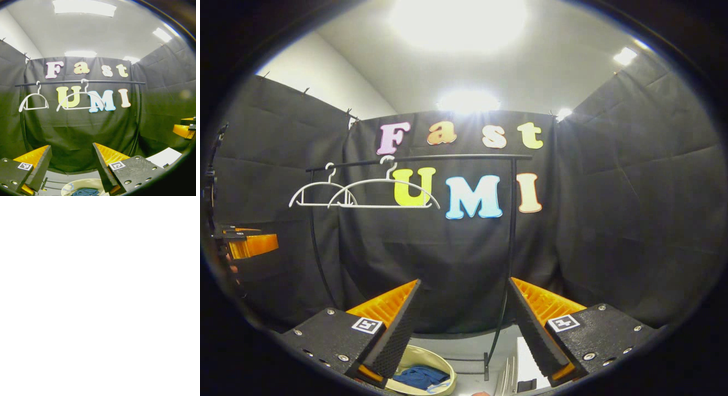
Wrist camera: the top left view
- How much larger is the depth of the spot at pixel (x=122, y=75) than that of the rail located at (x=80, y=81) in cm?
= 75.4
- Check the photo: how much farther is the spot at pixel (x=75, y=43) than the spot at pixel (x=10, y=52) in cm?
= 148.0
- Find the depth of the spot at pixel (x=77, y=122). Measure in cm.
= 102.0
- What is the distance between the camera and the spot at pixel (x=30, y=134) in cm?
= 85.4
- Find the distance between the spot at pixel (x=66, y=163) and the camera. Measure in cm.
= 88.4
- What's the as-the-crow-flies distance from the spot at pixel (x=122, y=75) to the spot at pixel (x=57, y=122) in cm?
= 116.6
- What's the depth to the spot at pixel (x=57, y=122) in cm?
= 97.8
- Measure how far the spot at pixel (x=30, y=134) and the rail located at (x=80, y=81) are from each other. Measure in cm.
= 107.8
